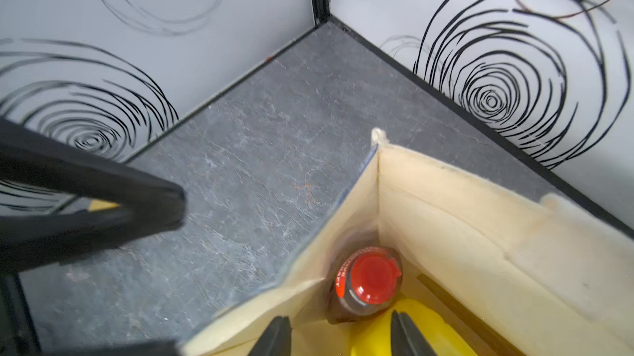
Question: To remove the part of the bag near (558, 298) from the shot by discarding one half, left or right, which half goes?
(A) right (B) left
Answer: (A)

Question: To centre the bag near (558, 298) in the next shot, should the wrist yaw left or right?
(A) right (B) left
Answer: (A)

